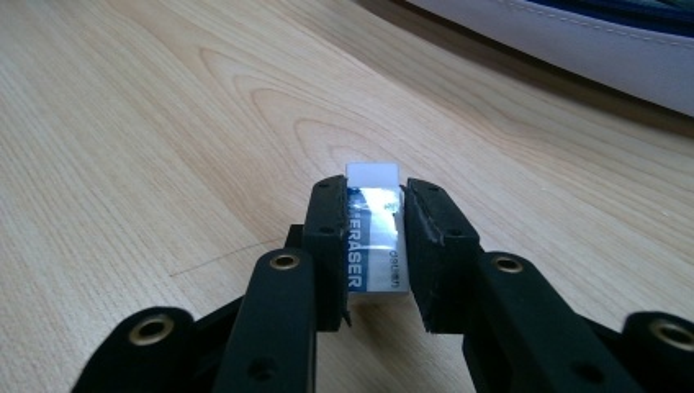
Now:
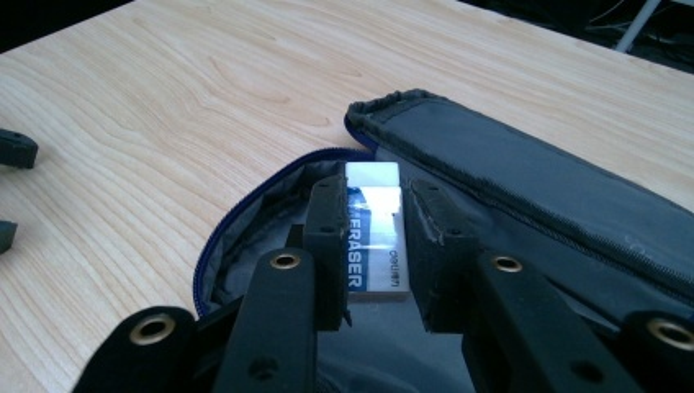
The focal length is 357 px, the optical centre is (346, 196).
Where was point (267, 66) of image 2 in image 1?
out of view
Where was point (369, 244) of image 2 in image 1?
moved
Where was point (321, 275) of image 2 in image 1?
on the gripper
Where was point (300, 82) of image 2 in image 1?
out of view
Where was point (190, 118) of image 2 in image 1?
out of view
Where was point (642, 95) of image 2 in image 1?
out of view
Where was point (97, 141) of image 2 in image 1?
out of view
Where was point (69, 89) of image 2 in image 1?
out of view
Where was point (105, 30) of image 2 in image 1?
out of view
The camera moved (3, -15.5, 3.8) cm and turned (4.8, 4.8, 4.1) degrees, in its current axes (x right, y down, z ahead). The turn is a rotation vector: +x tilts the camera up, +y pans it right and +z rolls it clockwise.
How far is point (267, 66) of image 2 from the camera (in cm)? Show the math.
Match in image 1: out of view, so can't triangulate
Depth by eye ≈ 30.6 cm
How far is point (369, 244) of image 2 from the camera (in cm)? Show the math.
Match in image 1: it moved, so can't triangulate
Depth by eye ≈ 9.1 cm
